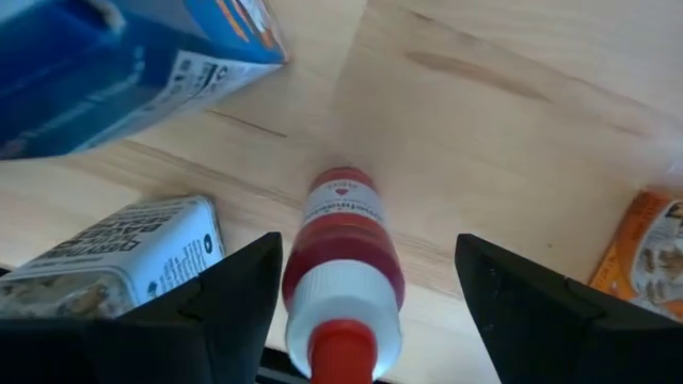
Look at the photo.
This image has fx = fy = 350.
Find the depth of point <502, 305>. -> approx. 81 millimetres
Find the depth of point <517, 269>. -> approx. 78 millimetres
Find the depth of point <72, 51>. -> approx. 38 millimetres
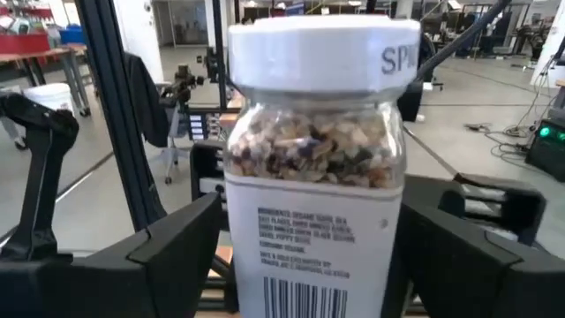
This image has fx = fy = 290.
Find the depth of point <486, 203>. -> approx. 149 millimetres
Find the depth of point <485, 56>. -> approx. 6503 millimetres
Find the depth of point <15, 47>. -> approx. 3135 millimetres
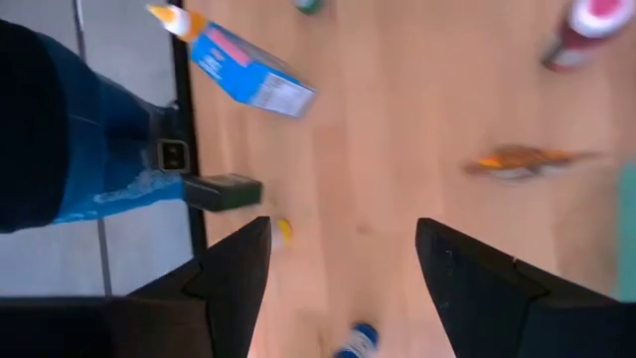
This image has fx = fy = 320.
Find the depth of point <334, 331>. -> approx. 391 millimetres
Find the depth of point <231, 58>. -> approx. 281 millimetres
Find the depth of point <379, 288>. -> approx. 364 millimetres
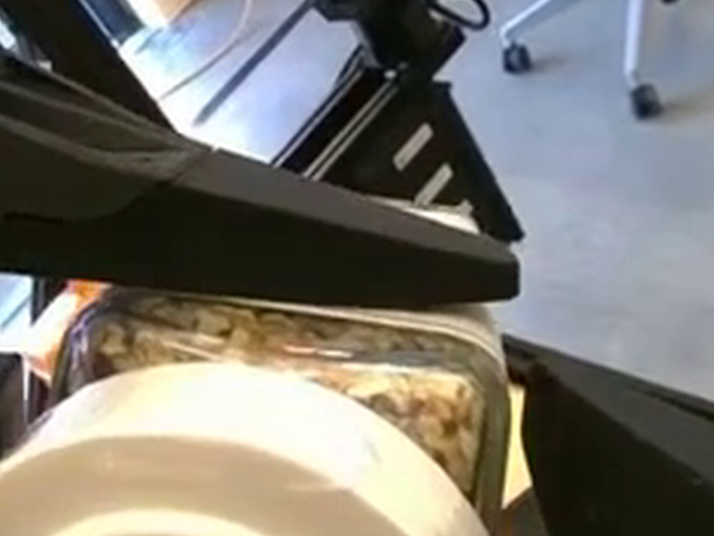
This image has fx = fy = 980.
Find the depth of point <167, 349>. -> approx. 92 millimetres
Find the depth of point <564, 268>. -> approx. 1803 millimetres
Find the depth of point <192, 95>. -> approx. 3103 millimetres
